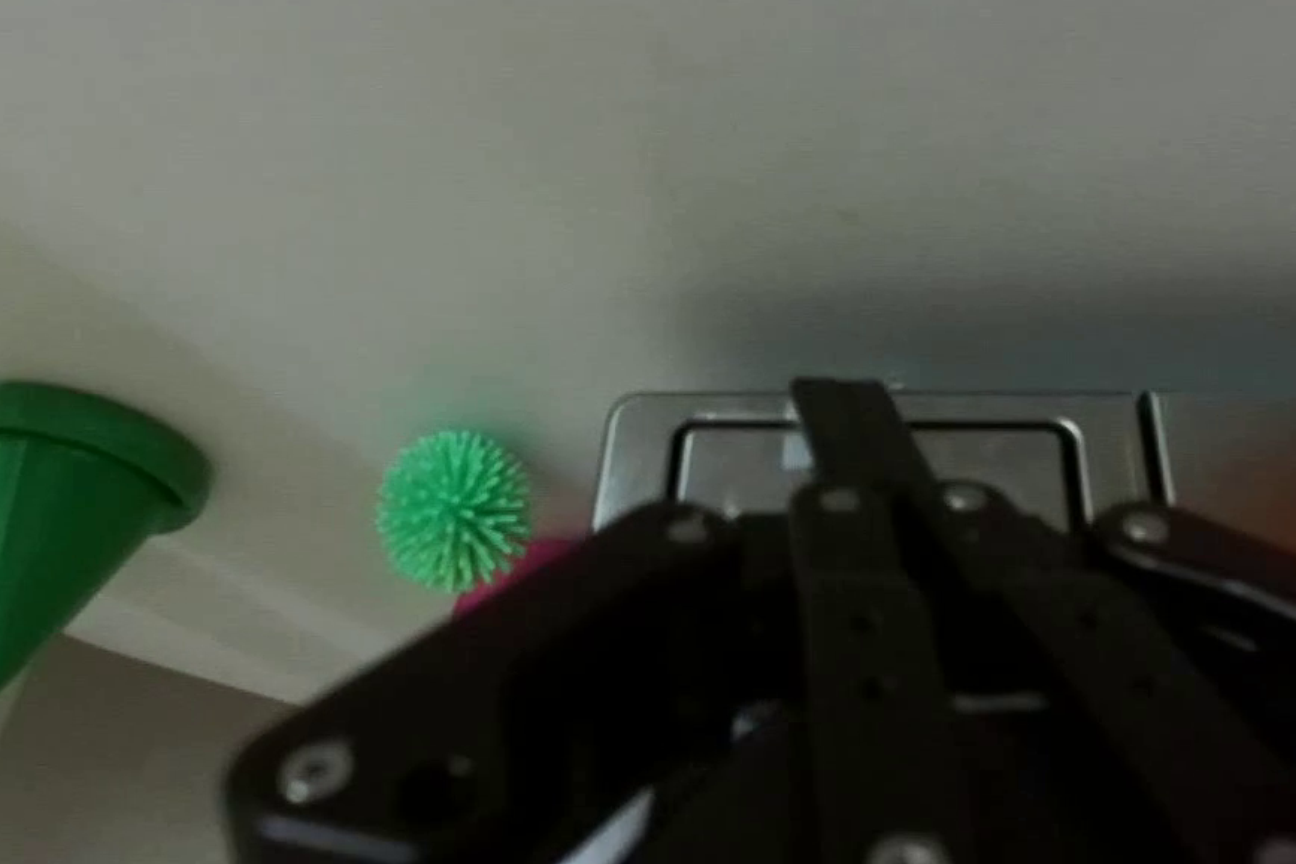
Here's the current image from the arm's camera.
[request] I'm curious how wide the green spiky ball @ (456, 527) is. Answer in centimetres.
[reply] 3.6 cm
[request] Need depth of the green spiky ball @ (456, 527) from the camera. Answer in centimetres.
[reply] 25.7 cm
